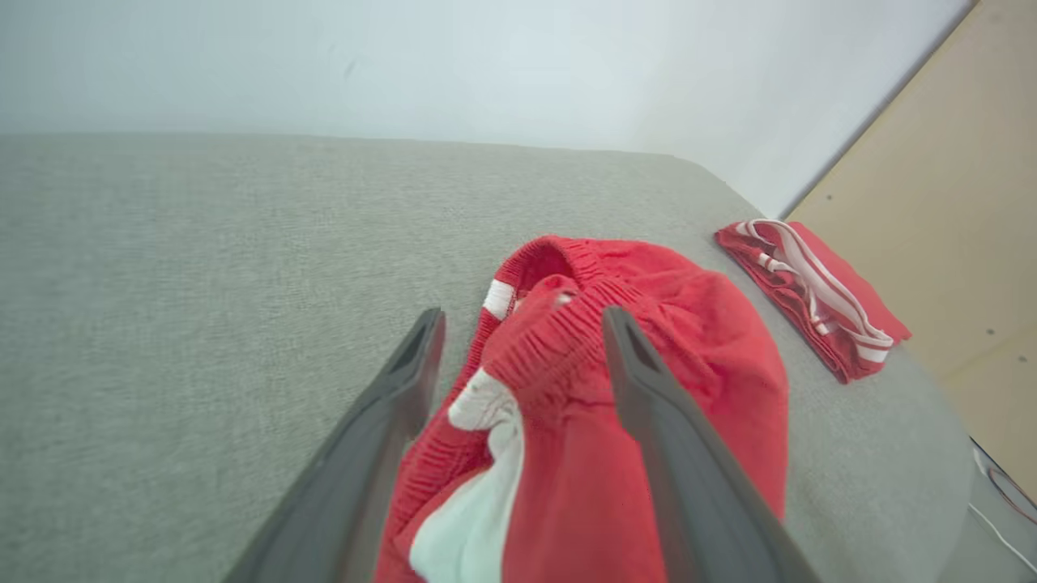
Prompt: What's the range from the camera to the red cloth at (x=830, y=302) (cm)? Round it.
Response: approximately 31 cm

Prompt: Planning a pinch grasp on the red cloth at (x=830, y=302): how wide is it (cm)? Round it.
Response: approximately 6 cm

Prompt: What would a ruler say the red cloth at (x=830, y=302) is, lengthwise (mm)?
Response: approximately 148 mm

